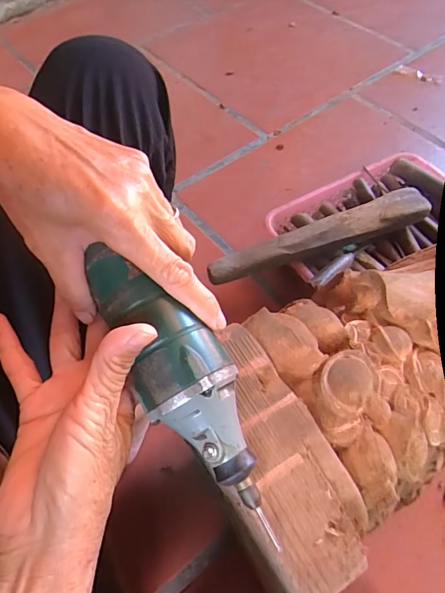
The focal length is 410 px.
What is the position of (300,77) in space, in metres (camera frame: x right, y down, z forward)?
(0.187, -0.527, 0.994)

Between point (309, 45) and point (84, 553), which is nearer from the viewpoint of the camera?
point (84, 553)

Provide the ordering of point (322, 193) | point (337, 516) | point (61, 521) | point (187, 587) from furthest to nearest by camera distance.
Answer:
1. point (322, 193)
2. point (187, 587)
3. point (337, 516)
4. point (61, 521)

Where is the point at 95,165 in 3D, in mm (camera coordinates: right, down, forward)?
(-66, -68, 215)

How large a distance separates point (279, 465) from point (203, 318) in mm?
102

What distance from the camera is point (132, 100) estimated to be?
34.0 cm

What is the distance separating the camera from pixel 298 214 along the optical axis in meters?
0.650

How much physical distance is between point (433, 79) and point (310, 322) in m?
0.945

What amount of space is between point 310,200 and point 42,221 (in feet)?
1.733

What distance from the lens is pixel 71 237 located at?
0.732 feet

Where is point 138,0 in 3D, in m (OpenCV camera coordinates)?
(-0.266, -0.942, 1.317)

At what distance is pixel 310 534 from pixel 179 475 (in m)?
0.330

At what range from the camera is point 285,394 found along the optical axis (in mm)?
277

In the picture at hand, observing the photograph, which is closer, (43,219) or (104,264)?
(43,219)

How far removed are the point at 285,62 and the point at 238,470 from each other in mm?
1069

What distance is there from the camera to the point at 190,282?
0.750 feet

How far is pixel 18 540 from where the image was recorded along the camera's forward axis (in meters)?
0.199

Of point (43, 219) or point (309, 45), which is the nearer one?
point (43, 219)

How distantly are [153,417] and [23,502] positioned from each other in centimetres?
7.4

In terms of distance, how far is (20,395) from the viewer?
0.253 m

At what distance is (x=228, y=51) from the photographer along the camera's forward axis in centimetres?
106.3

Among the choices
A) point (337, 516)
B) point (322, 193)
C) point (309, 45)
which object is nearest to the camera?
point (337, 516)

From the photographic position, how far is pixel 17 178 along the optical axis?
0.675ft
